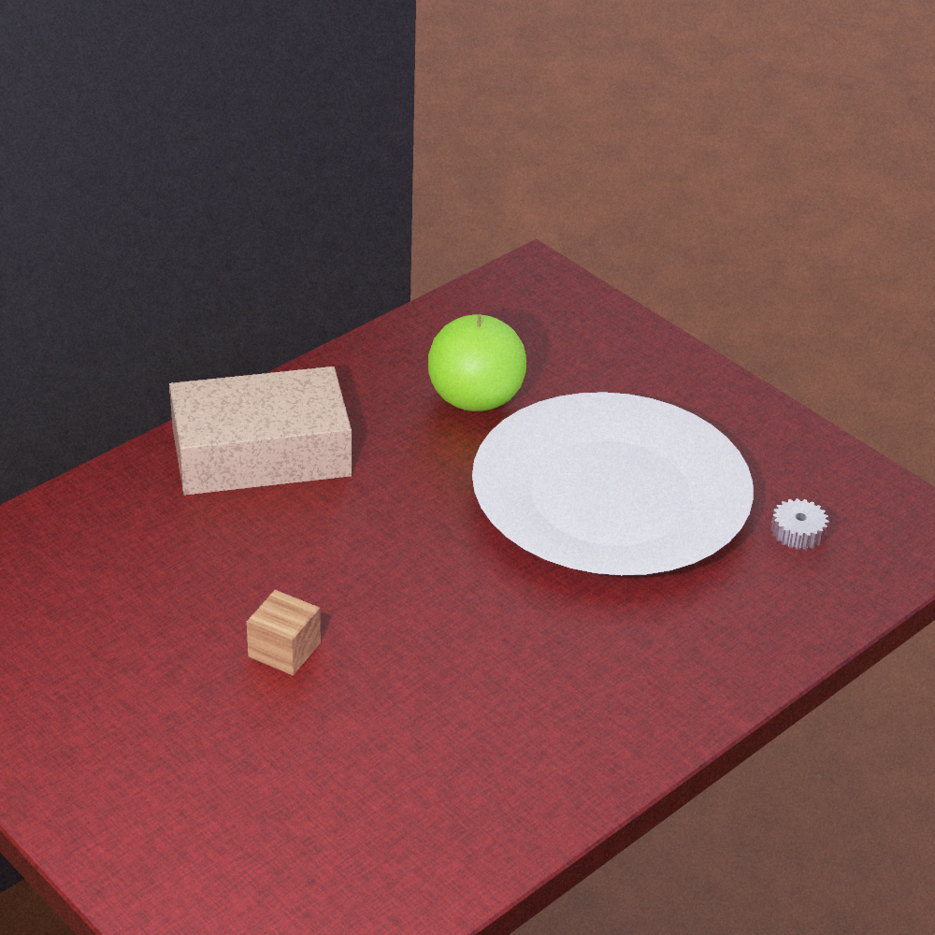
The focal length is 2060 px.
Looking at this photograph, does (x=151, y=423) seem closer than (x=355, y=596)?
No

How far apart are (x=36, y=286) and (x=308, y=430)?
12.18 inches

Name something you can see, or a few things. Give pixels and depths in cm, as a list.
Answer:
- block [283,632]: 140.4 cm
- gear [799,524]: 154.0 cm

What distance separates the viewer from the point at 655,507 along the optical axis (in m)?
1.57

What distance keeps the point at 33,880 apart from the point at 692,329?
1733mm

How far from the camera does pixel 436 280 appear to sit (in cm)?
294.2

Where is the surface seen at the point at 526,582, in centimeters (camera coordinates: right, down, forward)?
(4.3, 8.4, 150.3)

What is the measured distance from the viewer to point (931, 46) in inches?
138.63

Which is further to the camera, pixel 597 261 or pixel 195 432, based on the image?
pixel 597 261

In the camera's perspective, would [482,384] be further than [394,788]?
Yes

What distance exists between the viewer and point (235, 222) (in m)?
1.83

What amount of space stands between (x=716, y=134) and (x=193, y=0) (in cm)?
172.6

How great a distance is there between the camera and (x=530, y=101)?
10.940 feet

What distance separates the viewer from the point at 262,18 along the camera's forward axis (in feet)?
5.69

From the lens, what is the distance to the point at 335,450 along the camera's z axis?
156.6cm

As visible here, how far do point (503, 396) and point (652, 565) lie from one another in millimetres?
208

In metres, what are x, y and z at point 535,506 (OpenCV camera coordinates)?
(0.051, 0.029, 1.561)

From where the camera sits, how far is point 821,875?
7.027ft
